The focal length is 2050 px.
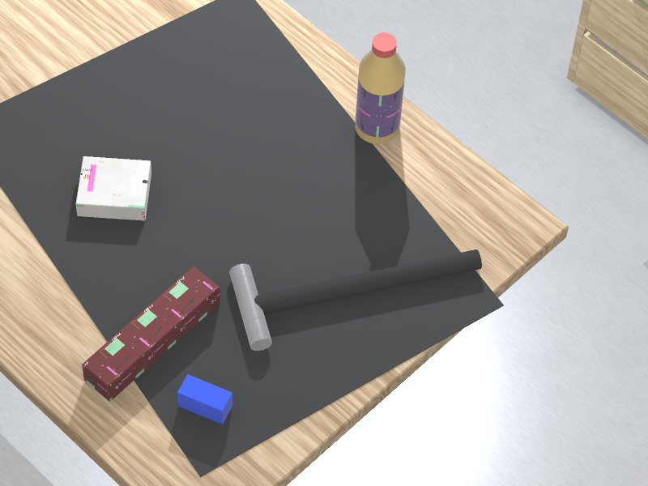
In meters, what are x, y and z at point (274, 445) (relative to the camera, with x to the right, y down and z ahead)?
(-0.058, 0.237, 2.407)

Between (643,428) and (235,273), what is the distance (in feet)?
3.413

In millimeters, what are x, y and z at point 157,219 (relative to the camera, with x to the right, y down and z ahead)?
(-209, -30, 2575)

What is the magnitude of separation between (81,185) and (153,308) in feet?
0.686

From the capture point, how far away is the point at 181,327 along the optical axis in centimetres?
246.1

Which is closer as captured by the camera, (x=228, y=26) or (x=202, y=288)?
(x=202, y=288)

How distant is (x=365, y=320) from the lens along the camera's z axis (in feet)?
8.211

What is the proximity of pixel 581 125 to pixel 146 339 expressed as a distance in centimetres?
140.5

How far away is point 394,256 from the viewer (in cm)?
255.5

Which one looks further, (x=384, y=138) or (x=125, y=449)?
(x=384, y=138)

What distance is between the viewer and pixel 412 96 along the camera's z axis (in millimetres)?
3650

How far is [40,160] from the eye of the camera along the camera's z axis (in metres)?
2.618

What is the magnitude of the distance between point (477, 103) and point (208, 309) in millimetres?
1269

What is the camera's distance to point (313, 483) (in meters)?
3.227

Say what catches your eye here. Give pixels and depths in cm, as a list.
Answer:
- bottle [380,91]: 255.6 cm

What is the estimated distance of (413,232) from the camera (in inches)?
101.37

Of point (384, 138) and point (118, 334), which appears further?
point (384, 138)

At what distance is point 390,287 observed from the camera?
2516 millimetres
